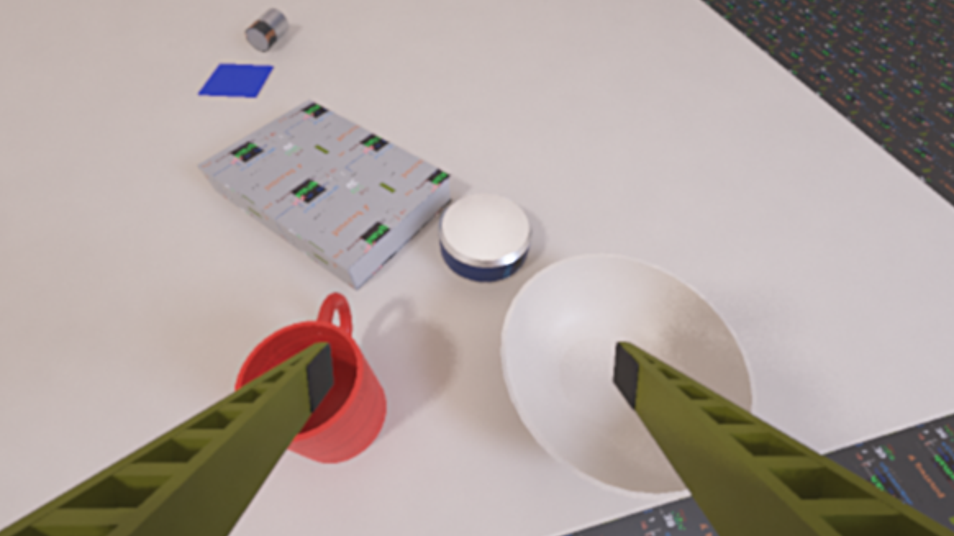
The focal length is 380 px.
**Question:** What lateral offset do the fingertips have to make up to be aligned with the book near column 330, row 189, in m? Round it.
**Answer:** From here, 0.13 m to the left.

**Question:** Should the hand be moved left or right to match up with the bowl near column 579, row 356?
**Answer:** From what I can see, right.

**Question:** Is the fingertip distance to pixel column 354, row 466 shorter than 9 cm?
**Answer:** no

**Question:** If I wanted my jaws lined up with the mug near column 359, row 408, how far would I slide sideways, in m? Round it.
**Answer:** Roughly 0.07 m to the left for the mug near column 359, row 408.

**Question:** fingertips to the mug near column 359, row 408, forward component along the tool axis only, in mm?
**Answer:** Close to 67 mm.

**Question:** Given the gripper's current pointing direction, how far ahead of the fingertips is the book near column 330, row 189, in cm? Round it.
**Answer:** Still 24 cm.

